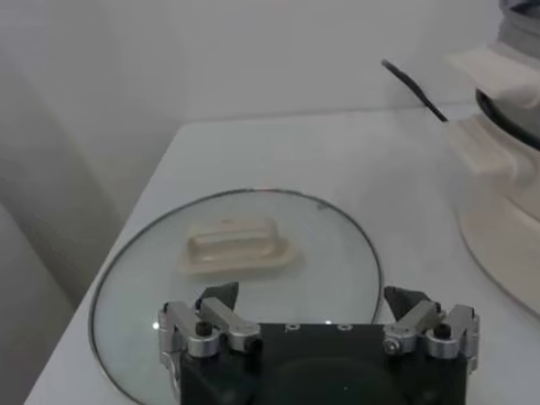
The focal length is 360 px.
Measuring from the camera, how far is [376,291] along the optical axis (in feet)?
1.09

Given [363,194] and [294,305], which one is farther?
[363,194]

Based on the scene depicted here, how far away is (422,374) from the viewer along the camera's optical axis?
0.432 feet

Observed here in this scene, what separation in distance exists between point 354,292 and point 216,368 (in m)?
0.22

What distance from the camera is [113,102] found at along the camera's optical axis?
2.106ft

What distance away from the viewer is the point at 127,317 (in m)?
0.34

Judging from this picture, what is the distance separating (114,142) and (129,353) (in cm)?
47.8

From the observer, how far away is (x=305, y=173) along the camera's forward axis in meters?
0.50

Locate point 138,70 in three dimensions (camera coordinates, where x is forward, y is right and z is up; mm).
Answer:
(609, -216, 216)

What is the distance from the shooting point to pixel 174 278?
0.37 meters

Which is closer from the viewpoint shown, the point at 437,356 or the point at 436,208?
the point at 437,356

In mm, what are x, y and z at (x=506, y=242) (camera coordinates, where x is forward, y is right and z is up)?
(298, 204, -35)

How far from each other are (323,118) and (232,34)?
201mm

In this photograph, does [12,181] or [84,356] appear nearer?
[84,356]

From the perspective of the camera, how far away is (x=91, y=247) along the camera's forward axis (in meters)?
0.84

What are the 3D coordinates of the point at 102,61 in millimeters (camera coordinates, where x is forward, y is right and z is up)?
(600, -269, 228)

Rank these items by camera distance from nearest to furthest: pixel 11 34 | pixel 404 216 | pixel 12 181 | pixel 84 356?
pixel 84 356, pixel 404 216, pixel 11 34, pixel 12 181

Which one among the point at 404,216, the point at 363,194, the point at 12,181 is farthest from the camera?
the point at 12,181

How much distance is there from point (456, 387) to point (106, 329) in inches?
11.62

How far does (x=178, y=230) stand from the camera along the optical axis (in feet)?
1.39

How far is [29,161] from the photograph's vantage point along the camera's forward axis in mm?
715

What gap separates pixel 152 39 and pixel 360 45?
330 millimetres

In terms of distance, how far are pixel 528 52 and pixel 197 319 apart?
272mm
